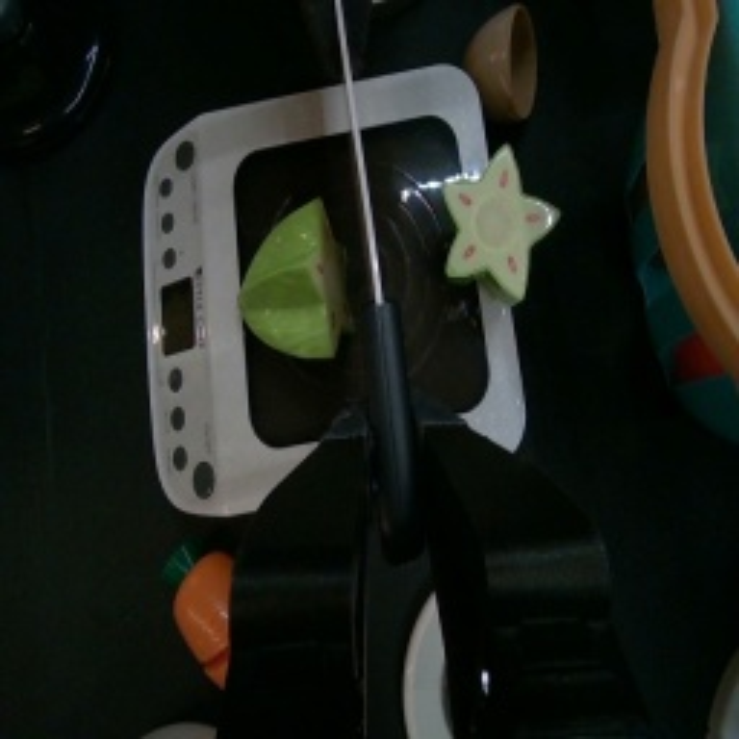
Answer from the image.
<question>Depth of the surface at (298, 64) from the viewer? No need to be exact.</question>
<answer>The depth is 28cm.</answer>
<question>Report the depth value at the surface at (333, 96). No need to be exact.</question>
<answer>Maybe 25cm.</answer>
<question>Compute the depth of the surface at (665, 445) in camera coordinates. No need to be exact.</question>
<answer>23cm.</answer>
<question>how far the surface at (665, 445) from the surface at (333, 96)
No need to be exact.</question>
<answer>Around 22cm.</answer>
